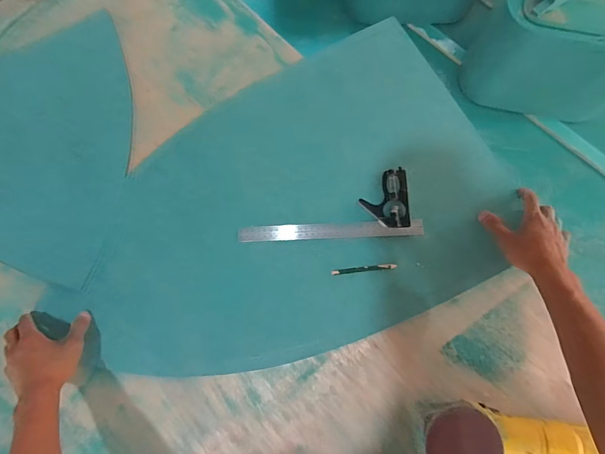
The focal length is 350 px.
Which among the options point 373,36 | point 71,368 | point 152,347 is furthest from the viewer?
point 373,36

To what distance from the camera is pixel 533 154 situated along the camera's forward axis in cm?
151.7

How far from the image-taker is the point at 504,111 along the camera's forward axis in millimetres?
1582

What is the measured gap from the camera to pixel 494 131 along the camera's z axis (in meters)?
1.647

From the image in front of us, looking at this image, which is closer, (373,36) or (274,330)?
(274,330)

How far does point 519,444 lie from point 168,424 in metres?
0.492

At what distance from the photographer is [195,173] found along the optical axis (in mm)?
613

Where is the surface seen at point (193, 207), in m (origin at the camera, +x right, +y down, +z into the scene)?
(-0.185, -0.033, 0.599)

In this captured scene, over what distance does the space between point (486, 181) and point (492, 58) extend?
118.4 centimetres

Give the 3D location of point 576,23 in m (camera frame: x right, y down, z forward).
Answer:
(0.910, -0.678, 1.177)

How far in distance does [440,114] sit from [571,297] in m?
0.360

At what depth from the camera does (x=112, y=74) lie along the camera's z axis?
0.674 meters

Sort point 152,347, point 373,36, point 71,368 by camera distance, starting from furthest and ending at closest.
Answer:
point 373,36, point 152,347, point 71,368

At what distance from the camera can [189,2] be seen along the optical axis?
0.717 meters

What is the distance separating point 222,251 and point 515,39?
1482 millimetres

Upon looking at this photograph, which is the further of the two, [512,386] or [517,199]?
[517,199]

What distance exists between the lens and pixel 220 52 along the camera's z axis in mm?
686

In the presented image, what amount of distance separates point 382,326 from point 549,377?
25.6 cm

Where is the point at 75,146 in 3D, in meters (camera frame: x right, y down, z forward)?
(-0.413, -0.146, 0.644)

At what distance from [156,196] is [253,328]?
0.917 feet

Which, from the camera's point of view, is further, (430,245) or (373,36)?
(373,36)

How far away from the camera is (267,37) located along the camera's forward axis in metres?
0.698

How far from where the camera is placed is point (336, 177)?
23.71 inches
